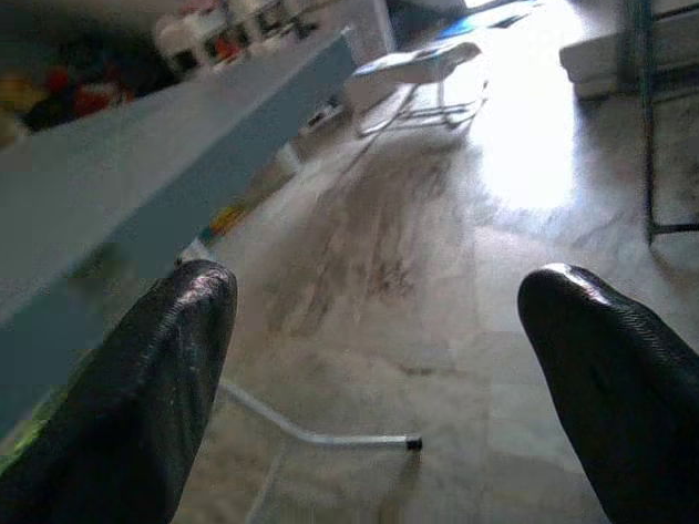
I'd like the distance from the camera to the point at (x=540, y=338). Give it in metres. 0.096 metres
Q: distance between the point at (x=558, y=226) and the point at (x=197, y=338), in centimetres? 123.8 centimetres
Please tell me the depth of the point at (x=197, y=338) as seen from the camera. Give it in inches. 3.1 inches
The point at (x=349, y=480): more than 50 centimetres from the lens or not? yes
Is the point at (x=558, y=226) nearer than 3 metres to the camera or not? yes
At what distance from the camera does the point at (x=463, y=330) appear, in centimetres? 102.7 centimetres
